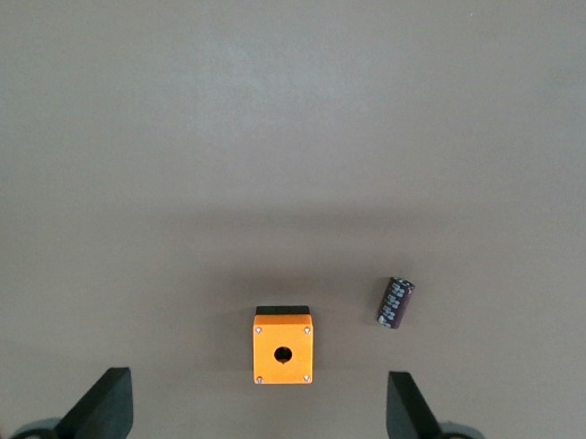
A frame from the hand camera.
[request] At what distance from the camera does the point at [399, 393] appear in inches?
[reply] 5.3in
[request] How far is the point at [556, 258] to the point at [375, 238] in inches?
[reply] 9.6in
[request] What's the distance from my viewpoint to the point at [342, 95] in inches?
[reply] 20.9in
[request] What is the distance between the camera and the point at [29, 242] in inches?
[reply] 21.8in
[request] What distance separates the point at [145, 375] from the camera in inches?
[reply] 23.3in
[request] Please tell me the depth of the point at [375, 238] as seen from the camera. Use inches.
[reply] 22.2in
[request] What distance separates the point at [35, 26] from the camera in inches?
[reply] 20.0in
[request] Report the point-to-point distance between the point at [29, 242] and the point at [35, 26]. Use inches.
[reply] 10.3in
